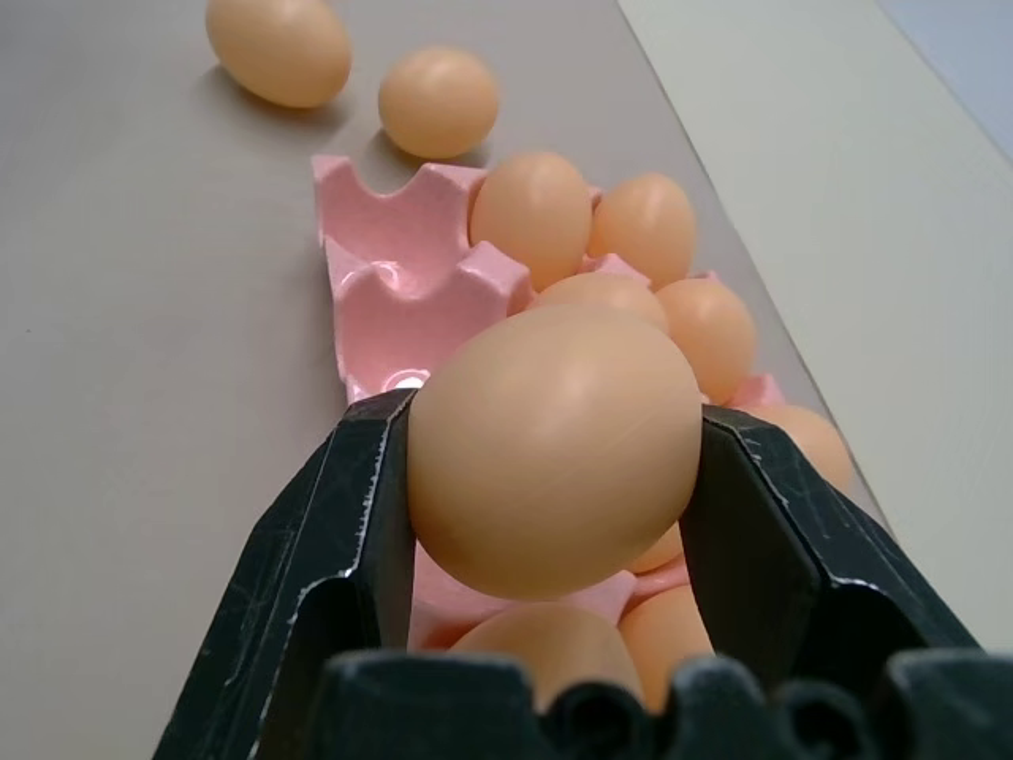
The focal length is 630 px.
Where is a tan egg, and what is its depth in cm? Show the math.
Position in the image: (287, 48)
Endpoints: (216, 54), (350, 54)
Span in the image = 350 - 216 = 134 px
Physical span ~ 4.5 cm
Depth = focal length * physical span / span in the image = 630 * 4.5 / 134 = 21.2 cm
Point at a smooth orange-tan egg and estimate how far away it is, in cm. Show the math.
Position in the image: (713, 328)
Endpoints: (686, 280), (741, 382)
Span in the image = sqrt((741 - 686)**2 + (382 - 280)**2) = 116 px
Physical span ~ 3.6 cm
Depth = focal length * physical span / span in the image = 630 * 3.6 / 116 = 19.6 cm
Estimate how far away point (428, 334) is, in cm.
17.9
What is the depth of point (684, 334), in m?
0.189
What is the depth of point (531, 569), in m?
0.077
